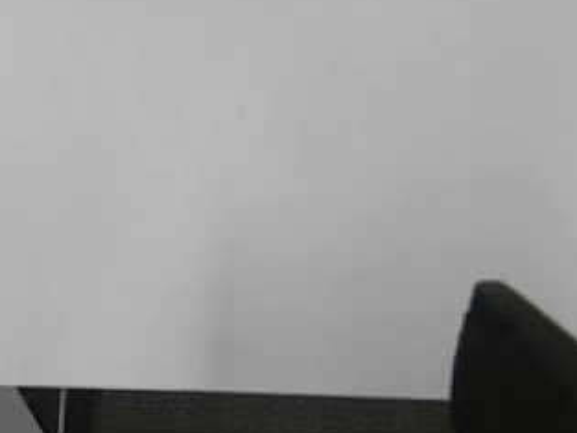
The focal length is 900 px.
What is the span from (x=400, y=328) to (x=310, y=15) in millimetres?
101

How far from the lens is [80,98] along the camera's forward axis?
0.267m

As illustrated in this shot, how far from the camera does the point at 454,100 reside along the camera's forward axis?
281 millimetres

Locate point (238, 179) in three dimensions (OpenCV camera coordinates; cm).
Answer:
(-1.5, -1.1, 27.5)

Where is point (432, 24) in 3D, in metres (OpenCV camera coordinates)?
(0.044, -0.059, 0.278)

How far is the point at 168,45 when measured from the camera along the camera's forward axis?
0.268 metres

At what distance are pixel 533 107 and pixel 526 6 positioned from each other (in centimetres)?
3.1

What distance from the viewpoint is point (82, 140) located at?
26.8cm

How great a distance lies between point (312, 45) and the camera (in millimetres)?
274

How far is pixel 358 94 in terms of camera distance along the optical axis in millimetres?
277

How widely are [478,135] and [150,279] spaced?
0.110 metres

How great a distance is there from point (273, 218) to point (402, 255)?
0.042 meters

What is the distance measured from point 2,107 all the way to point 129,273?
6.3 cm

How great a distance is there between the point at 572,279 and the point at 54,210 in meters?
0.162

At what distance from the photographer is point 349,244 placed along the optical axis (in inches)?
11.08

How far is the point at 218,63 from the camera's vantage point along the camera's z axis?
27.1cm

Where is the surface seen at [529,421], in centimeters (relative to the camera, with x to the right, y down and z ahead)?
(2.6, 2.2, 10.0)

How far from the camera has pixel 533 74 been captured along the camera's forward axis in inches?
11.17
